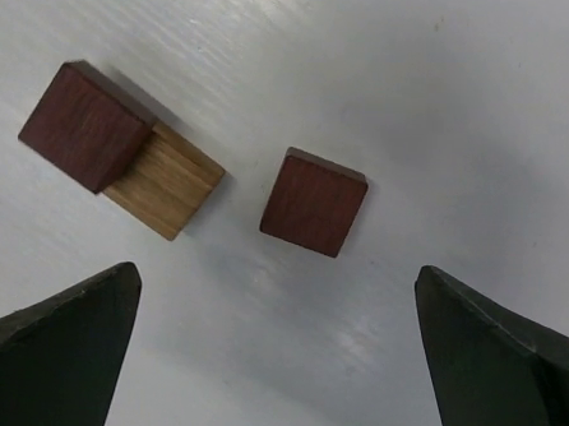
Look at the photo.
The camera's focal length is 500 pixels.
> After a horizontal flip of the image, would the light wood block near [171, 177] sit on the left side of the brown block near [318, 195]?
no
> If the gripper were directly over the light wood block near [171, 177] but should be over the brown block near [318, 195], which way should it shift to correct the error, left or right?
right
